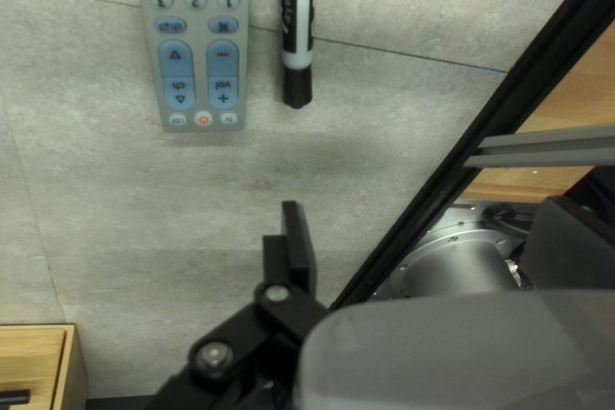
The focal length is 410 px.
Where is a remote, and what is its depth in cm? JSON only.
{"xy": [199, 76], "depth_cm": 20.6}
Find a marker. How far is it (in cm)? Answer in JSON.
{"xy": [298, 57], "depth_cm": 21.0}
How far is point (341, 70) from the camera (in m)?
0.238
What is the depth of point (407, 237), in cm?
36.9
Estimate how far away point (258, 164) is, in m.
0.289
